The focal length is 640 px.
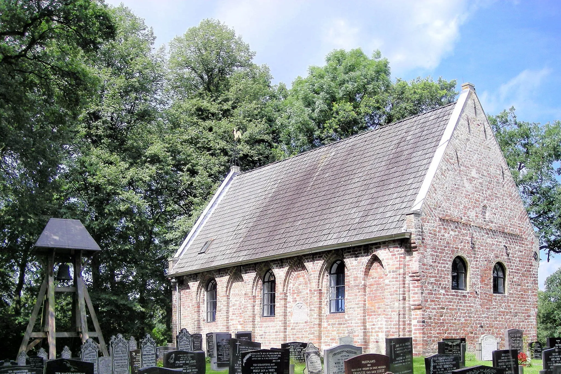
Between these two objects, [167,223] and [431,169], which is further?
[167,223]

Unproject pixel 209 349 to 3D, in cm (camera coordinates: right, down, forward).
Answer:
(-272, 617, 2430)

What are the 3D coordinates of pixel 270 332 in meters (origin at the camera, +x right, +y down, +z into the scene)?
(-0.40, 5.71, 25.08)

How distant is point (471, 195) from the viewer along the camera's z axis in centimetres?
2217

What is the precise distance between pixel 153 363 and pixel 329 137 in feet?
86.5

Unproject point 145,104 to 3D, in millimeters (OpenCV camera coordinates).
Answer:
(-7900, -4819, 37312)

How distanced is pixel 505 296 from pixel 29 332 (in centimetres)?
1620

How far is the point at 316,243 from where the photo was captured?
22812 mm

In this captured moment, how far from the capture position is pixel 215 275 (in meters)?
28.6

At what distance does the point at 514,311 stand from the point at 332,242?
22.8 feet

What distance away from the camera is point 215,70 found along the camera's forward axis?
47438 millimetres

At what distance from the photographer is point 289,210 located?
86.7 ft

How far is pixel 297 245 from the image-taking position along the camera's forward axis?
23594 mm

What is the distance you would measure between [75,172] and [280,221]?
11.7 m

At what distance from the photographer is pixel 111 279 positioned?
35.6 meters

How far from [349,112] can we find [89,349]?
2652cm

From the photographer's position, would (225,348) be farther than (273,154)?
No

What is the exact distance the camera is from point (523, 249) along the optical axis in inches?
932

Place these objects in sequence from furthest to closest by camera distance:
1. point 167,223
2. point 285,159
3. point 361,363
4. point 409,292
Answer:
point 167,223 > point 285,159 > point 409,292 > point 361,363

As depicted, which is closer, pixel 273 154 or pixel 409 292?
pixel 409 292

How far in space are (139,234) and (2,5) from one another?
18.6 metres

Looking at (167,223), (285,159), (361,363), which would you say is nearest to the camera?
(361,363)

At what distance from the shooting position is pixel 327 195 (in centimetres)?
2512
